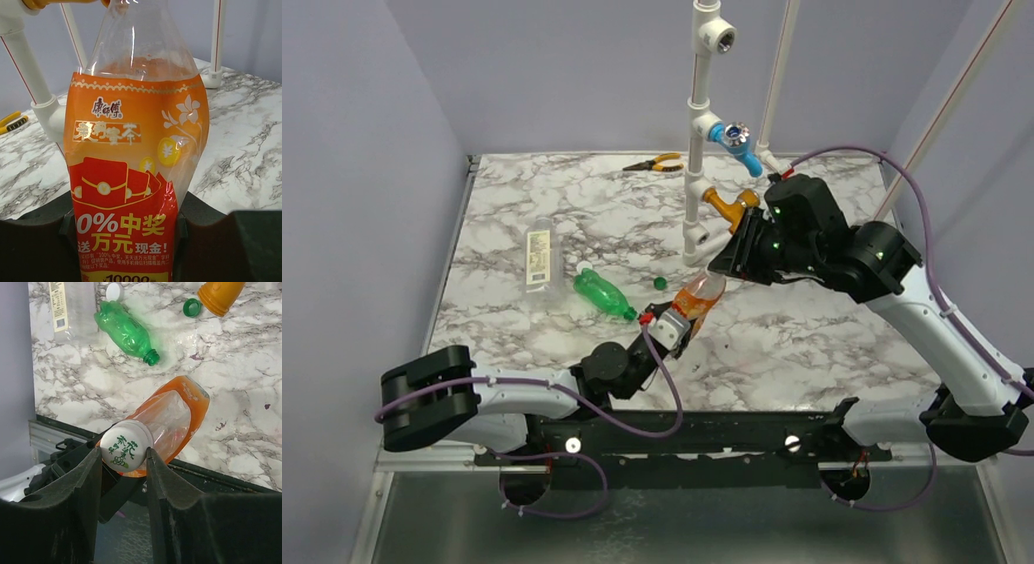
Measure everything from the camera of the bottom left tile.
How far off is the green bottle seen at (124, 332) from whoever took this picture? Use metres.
The depth is 0.435 metres.
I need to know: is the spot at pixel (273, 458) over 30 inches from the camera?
no
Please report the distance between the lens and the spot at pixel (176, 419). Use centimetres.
The camera is 19.0 centimetres from the spot at pixel (176, 419).
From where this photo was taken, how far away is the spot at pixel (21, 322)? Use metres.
0.683 metres, roughly.
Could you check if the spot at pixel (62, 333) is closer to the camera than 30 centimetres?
no
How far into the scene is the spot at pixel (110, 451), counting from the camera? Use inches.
About 5.6 inches from the camera.
